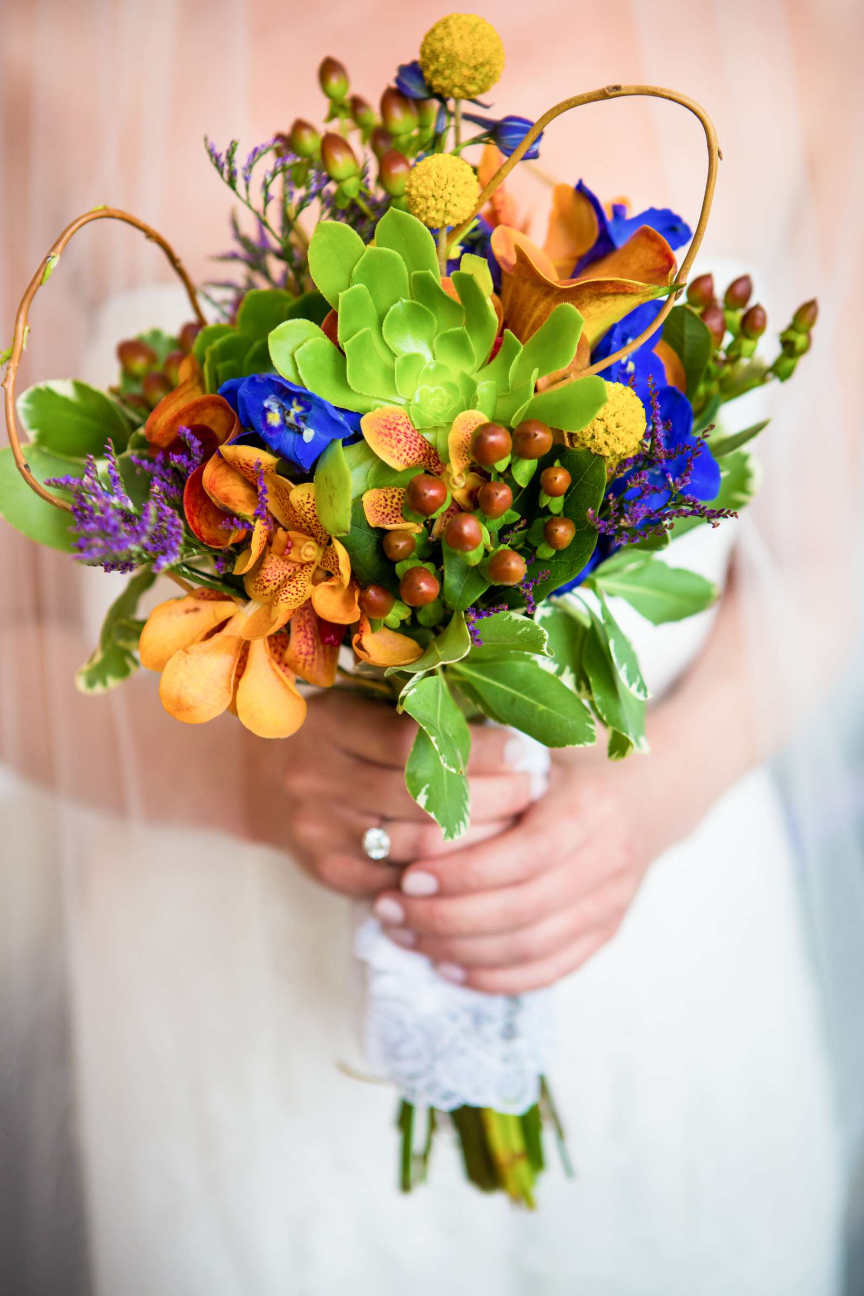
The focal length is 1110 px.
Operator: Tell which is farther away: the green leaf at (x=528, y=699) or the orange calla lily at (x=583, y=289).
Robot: the green leaf
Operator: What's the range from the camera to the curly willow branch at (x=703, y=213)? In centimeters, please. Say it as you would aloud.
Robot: thirty-six centimetres
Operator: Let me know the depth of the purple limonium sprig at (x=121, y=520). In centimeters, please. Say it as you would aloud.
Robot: thirty-seven centimetres
